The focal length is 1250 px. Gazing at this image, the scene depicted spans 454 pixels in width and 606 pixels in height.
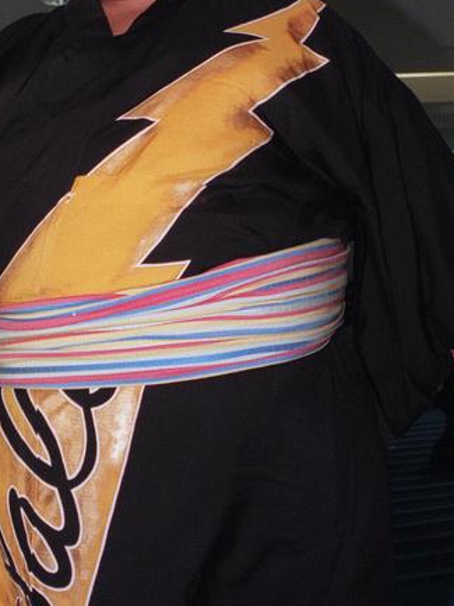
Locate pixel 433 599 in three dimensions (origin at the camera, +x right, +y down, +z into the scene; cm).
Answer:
(55, 80, 335)

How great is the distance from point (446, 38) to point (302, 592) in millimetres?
6912

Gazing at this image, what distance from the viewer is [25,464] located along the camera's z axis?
4.97 feet

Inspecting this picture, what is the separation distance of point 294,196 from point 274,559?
1.46ft

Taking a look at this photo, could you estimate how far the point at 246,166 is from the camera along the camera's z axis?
1.49 metres

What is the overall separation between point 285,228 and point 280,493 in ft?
1.05

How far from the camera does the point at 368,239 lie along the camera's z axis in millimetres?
1670

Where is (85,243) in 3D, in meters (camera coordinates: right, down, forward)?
(-0.17, -0.07, 1.47)

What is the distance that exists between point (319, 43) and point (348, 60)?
4 centimetres

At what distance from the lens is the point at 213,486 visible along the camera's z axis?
4.81 feet

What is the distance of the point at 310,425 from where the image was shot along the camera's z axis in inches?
59.7

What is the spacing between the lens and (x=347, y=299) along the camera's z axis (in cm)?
171

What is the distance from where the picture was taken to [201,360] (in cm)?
145

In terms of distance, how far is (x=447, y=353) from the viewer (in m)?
1.70

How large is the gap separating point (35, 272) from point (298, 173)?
346 mm

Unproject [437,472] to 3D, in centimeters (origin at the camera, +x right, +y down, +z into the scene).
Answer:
(96, 77, 571)

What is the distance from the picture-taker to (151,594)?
1.45 metres

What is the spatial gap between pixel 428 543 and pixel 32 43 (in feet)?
9.33
